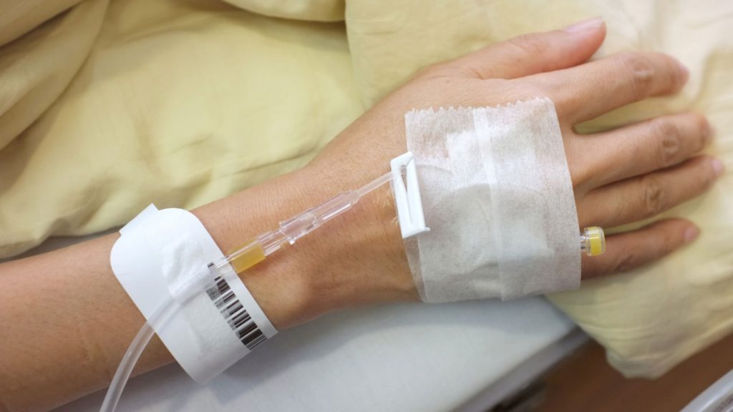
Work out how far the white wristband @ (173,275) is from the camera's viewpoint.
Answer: Approx. 28.7cm.
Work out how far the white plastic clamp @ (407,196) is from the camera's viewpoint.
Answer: Approx. 28.9cm.
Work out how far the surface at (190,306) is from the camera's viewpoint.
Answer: Approx. 29.1cm.
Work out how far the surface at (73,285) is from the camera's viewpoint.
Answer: Approx. 30.0cm.
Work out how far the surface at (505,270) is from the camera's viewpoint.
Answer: Approx. 30.8cm.
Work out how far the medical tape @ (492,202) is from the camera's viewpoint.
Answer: Approx. 29.7cm.
